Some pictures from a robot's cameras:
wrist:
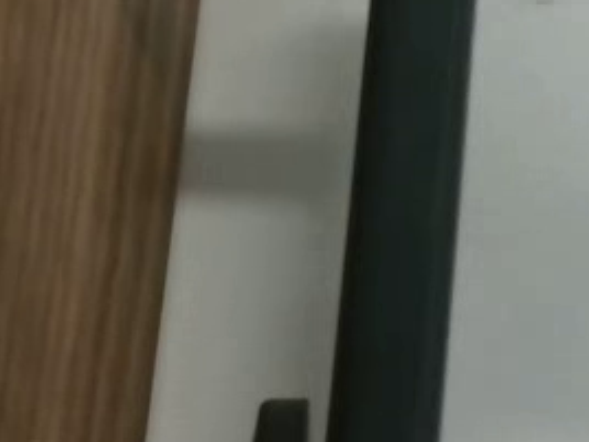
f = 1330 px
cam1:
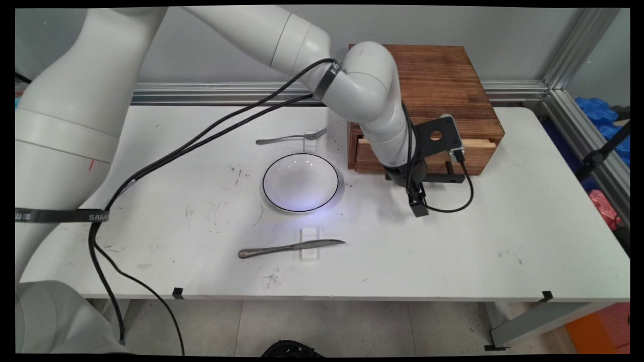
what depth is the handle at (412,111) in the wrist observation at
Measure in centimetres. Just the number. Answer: 16
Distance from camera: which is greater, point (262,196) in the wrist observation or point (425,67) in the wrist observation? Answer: point (262,196) in the wrist observation
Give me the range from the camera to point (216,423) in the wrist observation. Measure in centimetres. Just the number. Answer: 25
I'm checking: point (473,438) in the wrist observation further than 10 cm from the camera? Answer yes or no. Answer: yes
